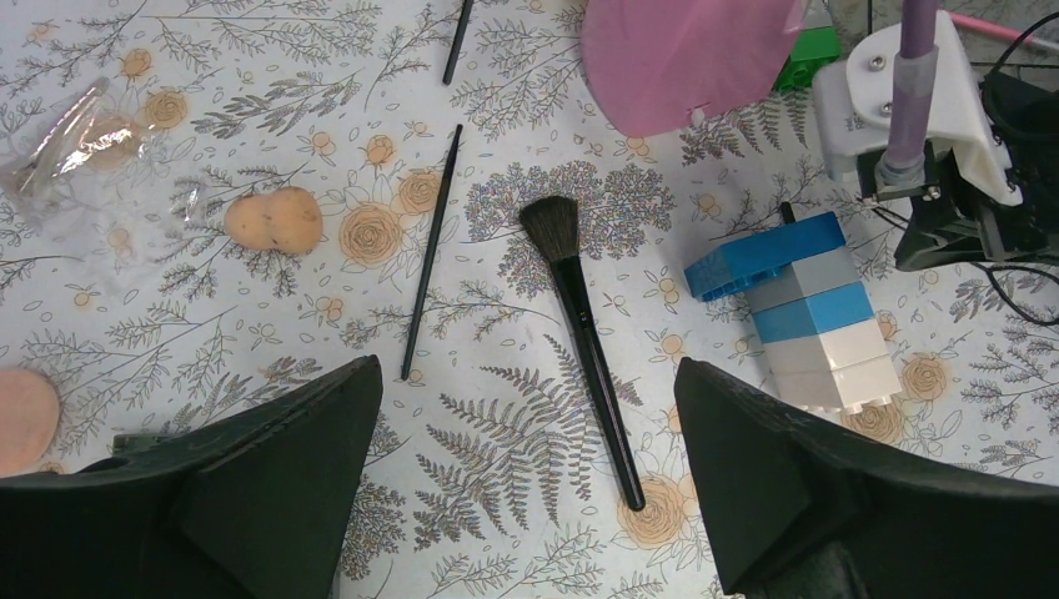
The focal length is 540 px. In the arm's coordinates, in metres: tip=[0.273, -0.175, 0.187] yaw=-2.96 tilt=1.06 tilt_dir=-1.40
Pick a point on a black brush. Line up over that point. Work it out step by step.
Black brush: pixel (550, 215)
Where the gripper would land: (519, 392)
Offset right in the image ≈ 0.017 m
Offset up in the image ≈ 0.104 m
Image right, in the arm's axes = (cos(yaw), sin(yaw)) = (cos(-2.96), sin(-2.96)) = (-0.984, -0.181)
Image up, in the arm's axes = (-sin(yaw), cos(yaw)) = (0.181, -0.984)
Move = offset right × image right + offset up × image up = 0.017 × (-0.984, -0.181) + 0.104 × (0.181, -0.984) = (0.002, -0.105) m
Target = tip + move = (0.273, -0.175) + (0.002, -0.105) = (0.275, -0.280) m
Distance to move = √(0.002² + (-0.105)²) = 0.105 m
Lined up already (within 0.02 m)? 0.105 ≥ 0.02, so no
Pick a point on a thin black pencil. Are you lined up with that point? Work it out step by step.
Thin black pencil: pixel (450, 162)
Where the gripper would land: (519, 392)
Offset right in the image ≈ -0.046 m
Offset up in the image ≈ 0.144 m
Image right, in the arm's axes = (cos(yaw), sin(yaw)) = (cos(-2.96), sin(-2.96)) = (-0.984, -0.181)
Image up, in the arm's axes = (-sin(yaw), cos(yaw)) = (0.181, -0.984)
Move = offset right × image right + offset up × image up = -0.046 × (-0.984, -0.181) + 0.144 × (0.181, -0.984) = (0.071, -0.133) m
Target = tip + move = (0.273, -0.175) + (0.071, -0.133) = (0.344, -0.308) m
Distance to move = √(0.071² + (-0.133)²) = 0.151 m
Lined up (within 0.02 m)? 0.151 ≥ 0.02, so no
